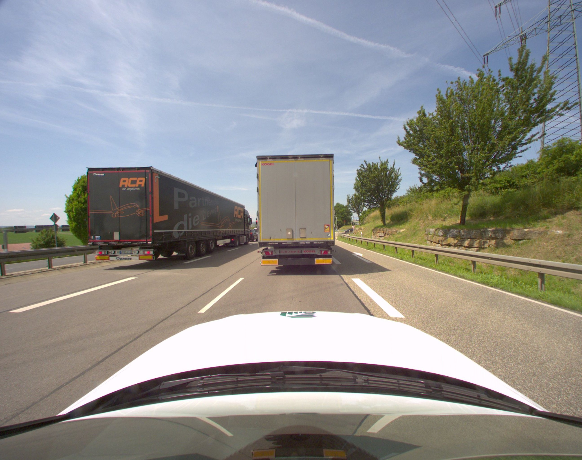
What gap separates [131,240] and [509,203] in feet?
59.4

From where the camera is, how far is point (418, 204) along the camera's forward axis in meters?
20.8

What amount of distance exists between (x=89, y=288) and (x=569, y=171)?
66.7 ft

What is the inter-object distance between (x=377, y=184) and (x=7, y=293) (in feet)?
77.7

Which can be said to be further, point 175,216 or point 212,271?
point 175,216

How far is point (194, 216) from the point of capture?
11.7 metres

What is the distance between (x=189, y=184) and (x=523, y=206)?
1649 centimetres

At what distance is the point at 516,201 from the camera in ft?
36.8

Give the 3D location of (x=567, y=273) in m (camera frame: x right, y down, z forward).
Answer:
(5.78, 0.93, 4.61)

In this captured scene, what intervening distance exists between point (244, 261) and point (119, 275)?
4.81 metres

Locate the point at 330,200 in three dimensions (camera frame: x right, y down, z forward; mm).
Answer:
(1162, -931, 7180)

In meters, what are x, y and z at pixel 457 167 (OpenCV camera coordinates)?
(7.98, -2.97, 10.68)

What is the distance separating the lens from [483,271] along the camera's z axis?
733cm

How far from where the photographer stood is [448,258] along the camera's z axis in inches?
401

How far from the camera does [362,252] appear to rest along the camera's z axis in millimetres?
14509

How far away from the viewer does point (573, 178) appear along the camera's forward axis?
1052cm

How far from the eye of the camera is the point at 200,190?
1257cm

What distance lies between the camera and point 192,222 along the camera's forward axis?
1154cm

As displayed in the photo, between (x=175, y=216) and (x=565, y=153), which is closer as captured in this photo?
(x=175, y=216)

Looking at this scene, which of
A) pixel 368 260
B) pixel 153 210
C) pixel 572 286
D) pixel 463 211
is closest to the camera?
pixel 572 286

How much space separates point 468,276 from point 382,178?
15878 mm

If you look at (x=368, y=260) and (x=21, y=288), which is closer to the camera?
(x=21, y=288)

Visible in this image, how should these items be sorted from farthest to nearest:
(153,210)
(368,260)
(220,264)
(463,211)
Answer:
(463,211) → (368,260) → (220,264) → (153,210)
